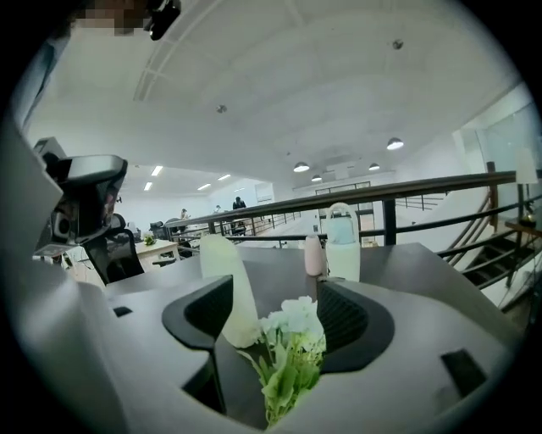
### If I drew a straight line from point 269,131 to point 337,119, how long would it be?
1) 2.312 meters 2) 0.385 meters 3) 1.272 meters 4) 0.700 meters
1)

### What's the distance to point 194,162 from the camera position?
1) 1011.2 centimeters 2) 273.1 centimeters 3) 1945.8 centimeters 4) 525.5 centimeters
2)

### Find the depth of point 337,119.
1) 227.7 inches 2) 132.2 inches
2)

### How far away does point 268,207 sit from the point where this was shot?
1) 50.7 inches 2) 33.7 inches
2)

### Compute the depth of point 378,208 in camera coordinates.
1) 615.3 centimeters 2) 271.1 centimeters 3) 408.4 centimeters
1)

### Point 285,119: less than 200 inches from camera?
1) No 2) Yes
2)

